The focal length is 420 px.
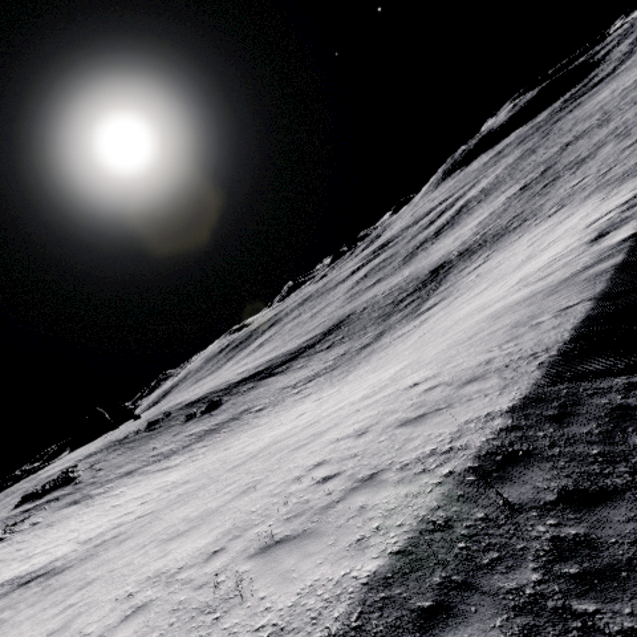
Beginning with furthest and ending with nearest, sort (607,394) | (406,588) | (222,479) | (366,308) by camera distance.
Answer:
(366,308)
(222,479)
(607,394)
(406,588)

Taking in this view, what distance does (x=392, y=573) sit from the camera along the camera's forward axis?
14.2 feet

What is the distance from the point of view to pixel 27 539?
21151mm

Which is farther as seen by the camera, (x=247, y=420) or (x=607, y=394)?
(x=247, y=420)

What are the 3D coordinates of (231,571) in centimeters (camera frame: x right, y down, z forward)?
(-127, 369, 575)

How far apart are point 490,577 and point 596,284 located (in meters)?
11.6

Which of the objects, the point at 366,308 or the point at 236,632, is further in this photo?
the point at 366,308

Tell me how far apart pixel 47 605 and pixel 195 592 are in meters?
5.97

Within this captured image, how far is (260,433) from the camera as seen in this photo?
22834 mm

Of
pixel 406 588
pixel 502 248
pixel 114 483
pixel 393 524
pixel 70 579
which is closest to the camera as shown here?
pixel 406 588

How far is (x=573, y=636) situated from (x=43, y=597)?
1184 cm

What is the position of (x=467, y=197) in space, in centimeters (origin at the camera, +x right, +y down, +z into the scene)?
(2769, -2212, 8451)

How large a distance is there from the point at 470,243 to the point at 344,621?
47.5 metres

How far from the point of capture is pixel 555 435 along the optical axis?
6.27 metres

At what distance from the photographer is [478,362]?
11.1 m

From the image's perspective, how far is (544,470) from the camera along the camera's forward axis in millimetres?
5548

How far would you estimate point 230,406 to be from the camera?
4108 centimetres

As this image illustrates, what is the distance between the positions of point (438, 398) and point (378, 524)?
15.8ft

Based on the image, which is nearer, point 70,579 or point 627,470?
point 627,470

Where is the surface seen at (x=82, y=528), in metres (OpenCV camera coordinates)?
(-10.93, 9.79, 18.12)

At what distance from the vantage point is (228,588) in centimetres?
531

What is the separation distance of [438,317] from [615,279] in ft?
52.3

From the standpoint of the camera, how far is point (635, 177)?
29.9 meters
